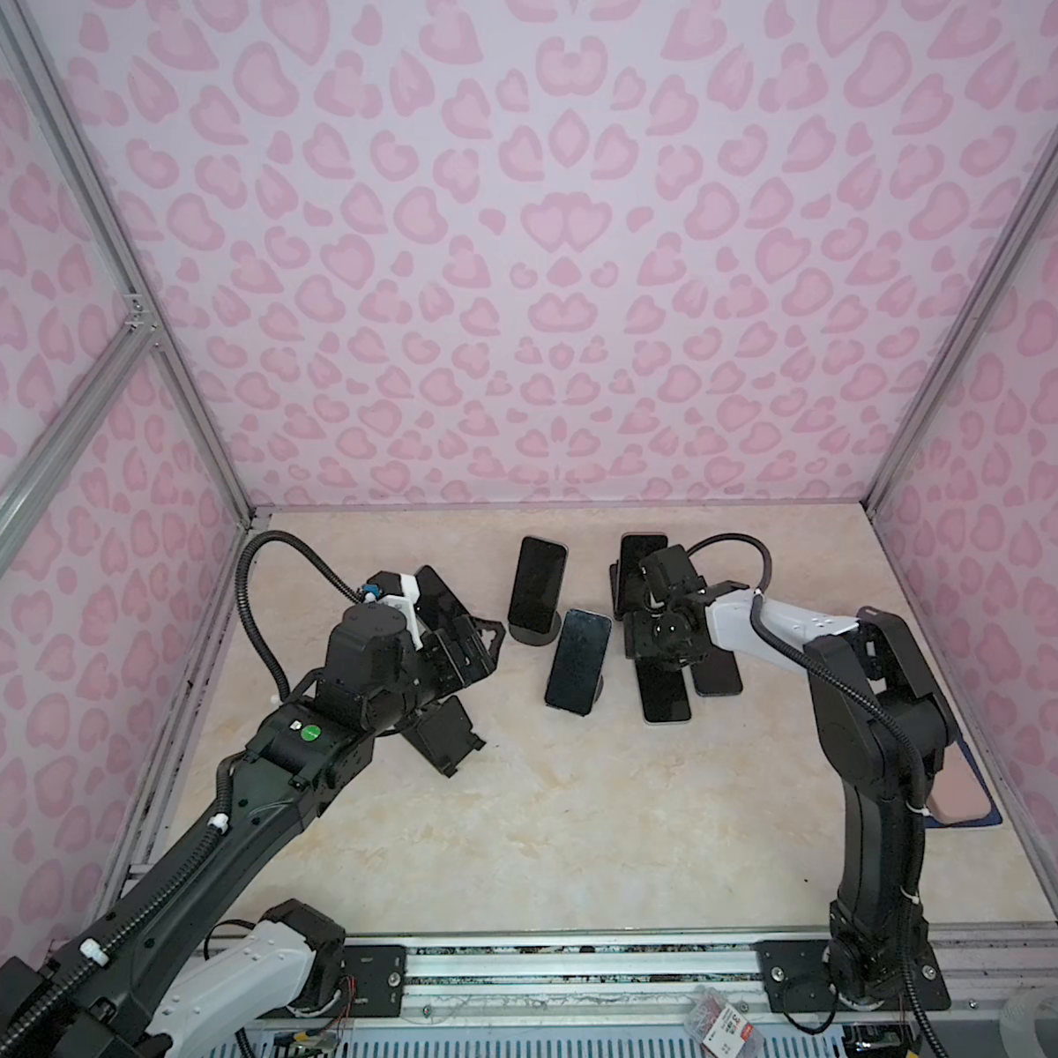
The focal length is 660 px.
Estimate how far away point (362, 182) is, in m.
0.848
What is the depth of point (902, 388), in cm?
108.3
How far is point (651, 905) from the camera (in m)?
0.807
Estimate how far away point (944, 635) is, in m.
1.094
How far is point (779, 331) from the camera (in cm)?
101.1
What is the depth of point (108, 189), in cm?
83.3
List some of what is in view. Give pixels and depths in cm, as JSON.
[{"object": "back middle green phone", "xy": [540, 565], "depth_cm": 96.8}, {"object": "black folding stand", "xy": [617, 610], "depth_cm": 107.4}, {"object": "centre green phone on stand", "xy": [582, 645], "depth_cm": 94.0}, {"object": "aluminium diagonal frame bar", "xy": [137, 345], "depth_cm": 88.3}, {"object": "round stand", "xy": [530, 636], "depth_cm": 103.5}]
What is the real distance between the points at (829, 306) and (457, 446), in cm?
62.3
